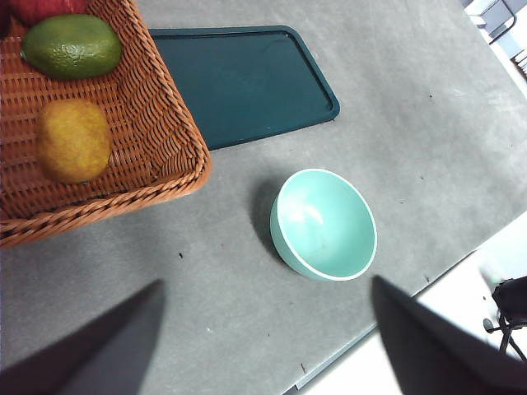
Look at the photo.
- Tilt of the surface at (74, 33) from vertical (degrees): 81
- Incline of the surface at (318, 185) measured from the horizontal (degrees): 76
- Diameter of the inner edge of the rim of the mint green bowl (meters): 0.11
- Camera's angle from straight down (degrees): 36
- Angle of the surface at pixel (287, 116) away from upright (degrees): 90
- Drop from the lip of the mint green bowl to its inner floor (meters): 0.05
